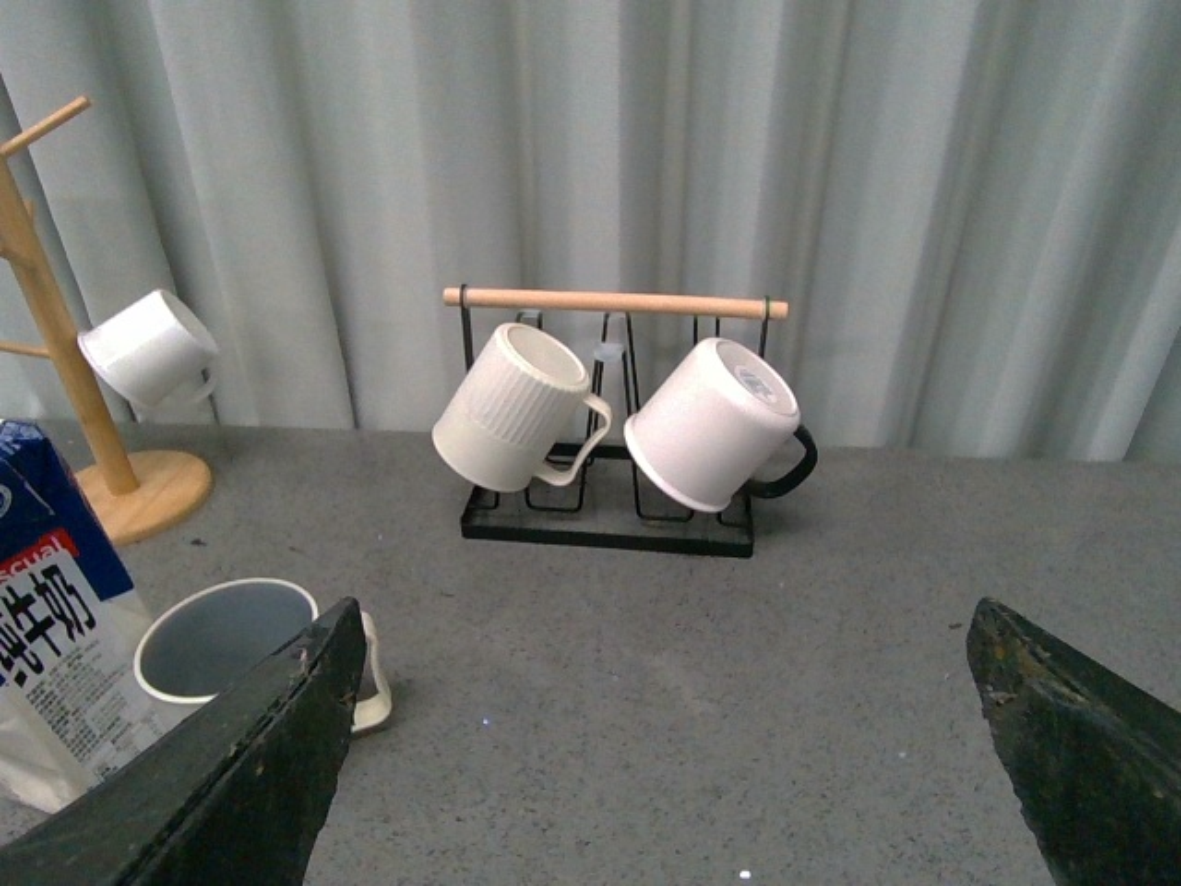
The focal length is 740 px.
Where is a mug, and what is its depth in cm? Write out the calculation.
Location: (724, 410)
Endpoints: (672, 497), (781, 379)
Size in the image = sqrt((781 - 672)**2 + (497 - 379)**2) = 161 px
Real size ~ 10.9 cm
Distance from the camera = focal length * real size / size in the image = 740 * 10.9 / 161 = 50.1 cm
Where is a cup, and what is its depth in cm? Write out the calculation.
Location: (154, 346)
Endpoints: (126, 309), (174, 390)
Size in the image = sqrt((174 - 126)**2 + (390 - 309)**2) = 94 px
Real size ~ 6.7 cm
Distance from the camera = focal length * real size / size in the image = 740 * 6.7 / 94 = 52.7 cm
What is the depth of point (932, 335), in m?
0.667
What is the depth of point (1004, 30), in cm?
54.0
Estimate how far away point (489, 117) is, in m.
0.576
